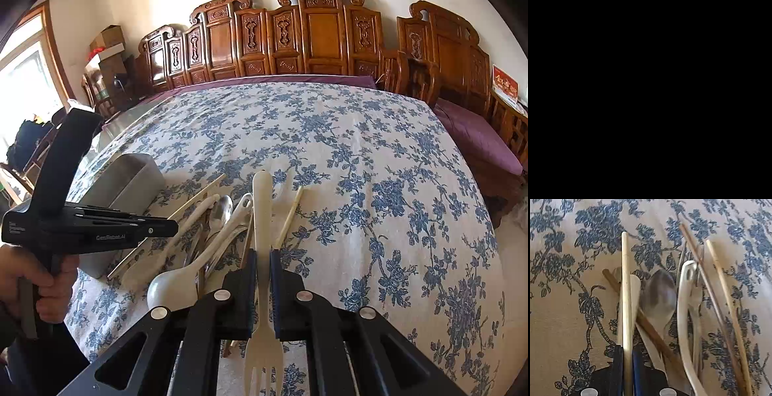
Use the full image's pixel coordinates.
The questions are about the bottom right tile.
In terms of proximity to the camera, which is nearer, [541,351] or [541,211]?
[541,351]

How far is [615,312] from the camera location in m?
0.159

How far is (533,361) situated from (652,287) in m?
0.111

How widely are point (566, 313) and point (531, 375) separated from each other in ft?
0.170

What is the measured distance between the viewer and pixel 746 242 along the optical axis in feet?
0.847

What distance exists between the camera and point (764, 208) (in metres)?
0.337

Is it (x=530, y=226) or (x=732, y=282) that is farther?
(x=732, y=282)

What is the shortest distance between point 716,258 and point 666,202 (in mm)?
90

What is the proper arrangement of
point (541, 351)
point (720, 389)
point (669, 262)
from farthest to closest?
point (669, 262)
point (720, 389)
point (541, 351)

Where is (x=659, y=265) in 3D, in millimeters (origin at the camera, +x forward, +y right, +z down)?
(192, 8, -29)

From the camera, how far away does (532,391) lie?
0.379 ft

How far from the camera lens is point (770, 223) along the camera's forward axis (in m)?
0.319

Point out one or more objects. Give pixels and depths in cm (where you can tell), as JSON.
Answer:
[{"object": "metal spoon", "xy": [658, 295], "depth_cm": 17.8}, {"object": "white ladle-shaped spoon", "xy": [685, 313], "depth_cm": 17.0}, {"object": "pale wooden chopstick", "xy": [625, 285]}]

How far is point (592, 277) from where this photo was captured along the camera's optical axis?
6.49 inches

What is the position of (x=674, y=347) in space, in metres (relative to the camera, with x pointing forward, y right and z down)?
(0.164, 0.019, 0.039)

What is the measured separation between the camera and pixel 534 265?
0.150 meters

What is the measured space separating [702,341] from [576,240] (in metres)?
0.139

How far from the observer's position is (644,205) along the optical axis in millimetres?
220
